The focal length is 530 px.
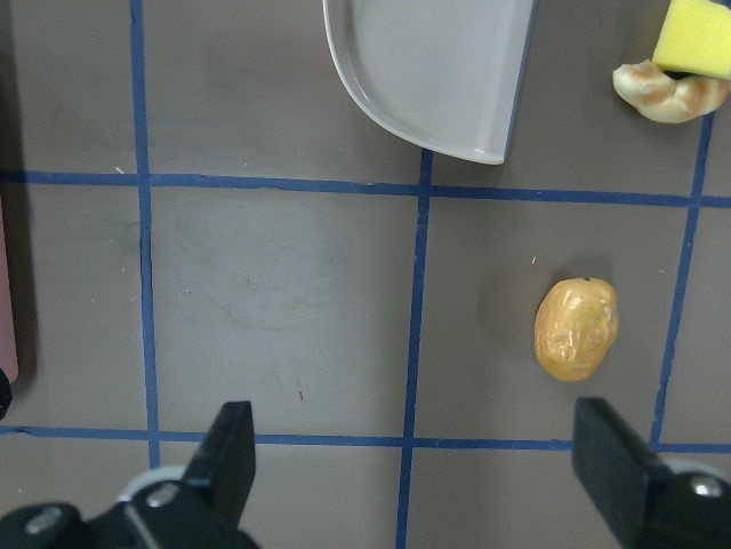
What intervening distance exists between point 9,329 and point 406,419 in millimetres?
359

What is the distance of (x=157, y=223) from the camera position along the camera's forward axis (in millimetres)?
458

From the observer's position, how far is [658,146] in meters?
0.455

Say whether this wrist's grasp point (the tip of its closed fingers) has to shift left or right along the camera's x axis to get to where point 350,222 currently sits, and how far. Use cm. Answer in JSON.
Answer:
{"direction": "left", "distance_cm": 3.3}

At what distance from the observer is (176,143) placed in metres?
0.445

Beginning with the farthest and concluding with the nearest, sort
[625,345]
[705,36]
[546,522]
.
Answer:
1. [546,522]
2. [625,345]
3. [705,36]

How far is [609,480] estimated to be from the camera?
0.401ft

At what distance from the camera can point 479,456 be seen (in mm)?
511

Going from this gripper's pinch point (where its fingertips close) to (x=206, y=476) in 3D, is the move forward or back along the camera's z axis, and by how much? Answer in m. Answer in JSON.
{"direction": "back", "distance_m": 0.052}

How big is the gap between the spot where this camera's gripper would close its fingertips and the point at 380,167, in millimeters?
321

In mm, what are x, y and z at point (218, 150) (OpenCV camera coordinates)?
(-131, -103, 447)

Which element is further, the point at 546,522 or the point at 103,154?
the point at 546,522

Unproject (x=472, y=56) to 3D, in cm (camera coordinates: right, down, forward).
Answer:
(8.0, -17.7, 43.6)

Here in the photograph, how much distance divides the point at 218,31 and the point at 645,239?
0.403 meters

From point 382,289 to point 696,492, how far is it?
386 millimetres

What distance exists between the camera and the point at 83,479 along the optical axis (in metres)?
0.506

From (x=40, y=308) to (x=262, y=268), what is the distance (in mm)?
200

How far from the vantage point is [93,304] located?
47.1 centimetres

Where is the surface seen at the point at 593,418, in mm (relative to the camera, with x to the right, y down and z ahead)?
(54, 36, 131)

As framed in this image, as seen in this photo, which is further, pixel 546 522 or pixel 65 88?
pixel 546 522

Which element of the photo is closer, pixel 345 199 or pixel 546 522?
pixel 345 199

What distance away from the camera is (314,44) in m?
0.432

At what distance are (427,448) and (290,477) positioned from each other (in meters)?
0.134

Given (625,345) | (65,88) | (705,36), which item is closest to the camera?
(705,36)

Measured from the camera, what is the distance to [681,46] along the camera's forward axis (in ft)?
1.331

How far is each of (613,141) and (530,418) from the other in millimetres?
260

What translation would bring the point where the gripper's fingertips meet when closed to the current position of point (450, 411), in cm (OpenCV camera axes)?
(6.0, 9.1, 34.2)
